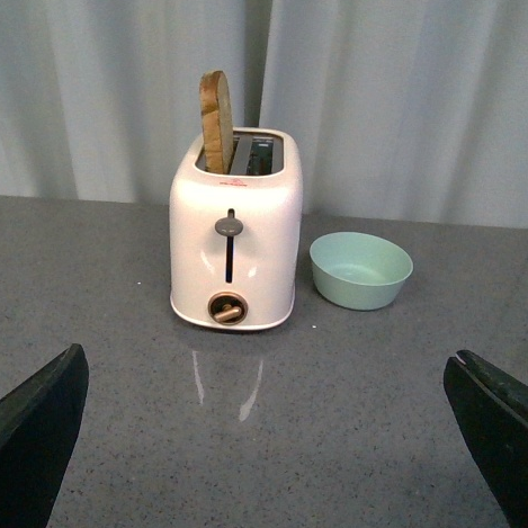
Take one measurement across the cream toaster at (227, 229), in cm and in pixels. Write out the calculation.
Actual span ~ 12.1 cm
Edges: (170, 229), (298, 229)
Span in the image = 298 - 170 = 128 px
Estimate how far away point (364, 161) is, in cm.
69.5
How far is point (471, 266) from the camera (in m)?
0.618
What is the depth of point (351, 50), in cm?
60.9
